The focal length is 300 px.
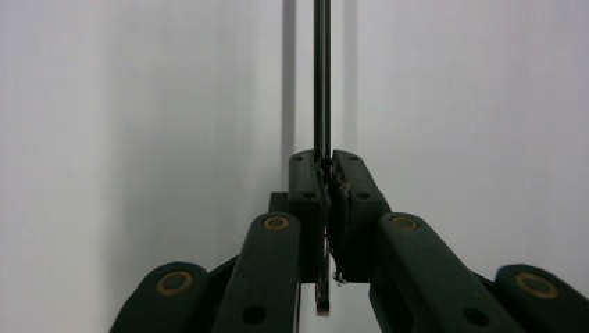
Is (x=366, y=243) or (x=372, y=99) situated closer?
(x=366, y=243)

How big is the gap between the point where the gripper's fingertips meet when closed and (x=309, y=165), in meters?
0.02

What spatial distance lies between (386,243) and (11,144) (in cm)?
18.1

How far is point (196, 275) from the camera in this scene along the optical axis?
5.9 centimetres

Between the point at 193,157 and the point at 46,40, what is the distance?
91mm

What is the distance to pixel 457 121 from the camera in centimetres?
13.9

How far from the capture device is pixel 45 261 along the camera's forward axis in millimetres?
149

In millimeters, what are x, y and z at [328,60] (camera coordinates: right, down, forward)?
(11, -33, 94)

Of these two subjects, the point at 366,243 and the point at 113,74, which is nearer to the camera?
the point at 366,243

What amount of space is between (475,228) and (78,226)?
0.19 metres

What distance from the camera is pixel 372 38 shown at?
13.9 centimetres

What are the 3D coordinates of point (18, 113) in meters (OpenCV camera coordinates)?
(-0.135, -0.026, 0.147)

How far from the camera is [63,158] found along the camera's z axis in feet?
0.48

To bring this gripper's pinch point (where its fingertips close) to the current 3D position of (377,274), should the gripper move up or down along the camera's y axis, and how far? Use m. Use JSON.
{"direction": "down", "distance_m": 0.019}

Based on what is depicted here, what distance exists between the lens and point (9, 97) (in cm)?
14.6

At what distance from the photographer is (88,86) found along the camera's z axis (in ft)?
0.47

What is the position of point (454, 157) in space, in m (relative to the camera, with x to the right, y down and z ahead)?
(0.075, -0.004, 0.140)

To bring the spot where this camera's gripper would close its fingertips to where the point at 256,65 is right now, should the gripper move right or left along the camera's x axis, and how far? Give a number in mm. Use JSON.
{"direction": "left", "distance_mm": 28}

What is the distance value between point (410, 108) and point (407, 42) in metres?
0.03

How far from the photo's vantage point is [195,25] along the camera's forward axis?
14.2 centimetres

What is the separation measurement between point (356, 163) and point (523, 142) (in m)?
0.10

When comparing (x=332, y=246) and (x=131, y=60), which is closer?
(x=332, y=246)

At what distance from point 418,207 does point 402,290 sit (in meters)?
0.09

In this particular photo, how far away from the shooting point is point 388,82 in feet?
0.46

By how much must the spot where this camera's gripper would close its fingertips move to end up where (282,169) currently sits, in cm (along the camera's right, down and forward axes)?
(-1.5, -0.6, 3.0)
